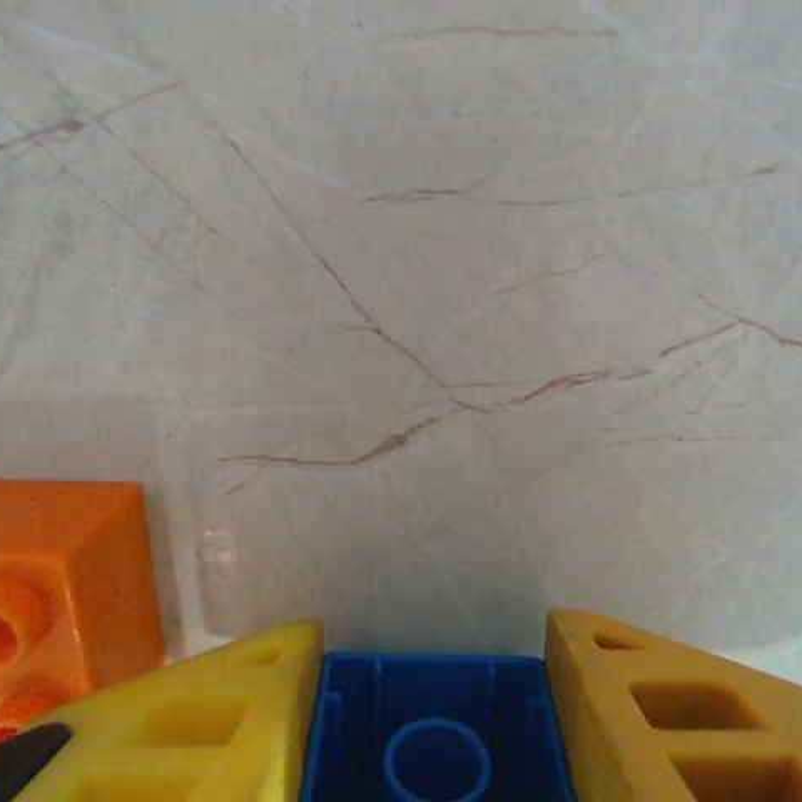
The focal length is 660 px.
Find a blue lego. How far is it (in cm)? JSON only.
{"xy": [410, 727], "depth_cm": 8.2}
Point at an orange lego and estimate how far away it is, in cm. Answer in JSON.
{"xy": [27, 597], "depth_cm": 7.3}
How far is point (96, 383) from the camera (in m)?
0.086
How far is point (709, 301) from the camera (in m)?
0.079
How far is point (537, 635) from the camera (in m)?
0.096
